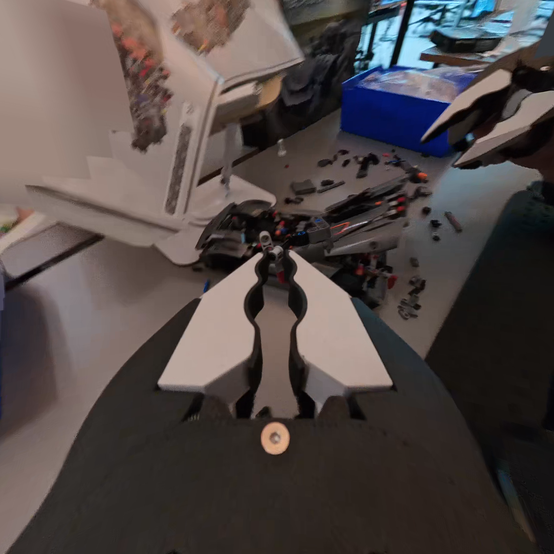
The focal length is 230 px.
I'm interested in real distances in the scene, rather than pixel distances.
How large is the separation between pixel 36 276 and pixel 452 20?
6799mm

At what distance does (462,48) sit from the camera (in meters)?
1.247

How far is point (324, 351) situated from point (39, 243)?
552 millimetres

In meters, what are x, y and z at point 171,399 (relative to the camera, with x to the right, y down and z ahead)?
(-0.027, 0.032, 0.060)

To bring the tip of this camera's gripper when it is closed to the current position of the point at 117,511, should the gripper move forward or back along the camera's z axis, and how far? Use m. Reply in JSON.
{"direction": "back", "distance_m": 0.112}

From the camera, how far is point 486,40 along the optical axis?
3.995 ft

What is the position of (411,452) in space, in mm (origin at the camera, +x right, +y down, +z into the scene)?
(27, 35, 47)

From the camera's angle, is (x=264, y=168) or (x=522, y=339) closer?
(x=522, y=339)

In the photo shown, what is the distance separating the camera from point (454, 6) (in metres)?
3.986

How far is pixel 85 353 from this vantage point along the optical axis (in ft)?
0.939

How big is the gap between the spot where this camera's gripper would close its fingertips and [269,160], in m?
0.477

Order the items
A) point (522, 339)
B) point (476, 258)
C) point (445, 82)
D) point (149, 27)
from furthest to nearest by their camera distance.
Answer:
1. point (445, 82)
2. point (476, 258)
3. point (522, 339)
4. point (149, 27)

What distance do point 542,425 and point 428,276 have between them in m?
0.184

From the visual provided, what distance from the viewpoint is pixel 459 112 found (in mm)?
258

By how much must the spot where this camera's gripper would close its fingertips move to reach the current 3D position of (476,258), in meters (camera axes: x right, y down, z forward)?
(0.301, -0.012, 0.199)

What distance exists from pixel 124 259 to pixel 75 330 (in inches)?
4.87

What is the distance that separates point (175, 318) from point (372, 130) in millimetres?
684

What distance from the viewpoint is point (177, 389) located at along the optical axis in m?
0.063

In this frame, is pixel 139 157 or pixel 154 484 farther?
pixel 139 157

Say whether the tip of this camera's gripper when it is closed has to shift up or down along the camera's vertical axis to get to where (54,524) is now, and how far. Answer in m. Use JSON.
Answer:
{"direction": "down", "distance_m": 0.060}

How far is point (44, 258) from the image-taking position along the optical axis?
0.386m

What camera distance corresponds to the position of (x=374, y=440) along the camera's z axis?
0.160 ft

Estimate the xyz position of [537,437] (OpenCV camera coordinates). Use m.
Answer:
(0.209, 0.129, 0.187)

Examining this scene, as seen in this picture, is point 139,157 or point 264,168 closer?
point 139,157

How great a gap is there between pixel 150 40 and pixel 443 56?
1719mm

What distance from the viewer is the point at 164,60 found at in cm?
22.0

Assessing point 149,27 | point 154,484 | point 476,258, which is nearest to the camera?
point 154,484
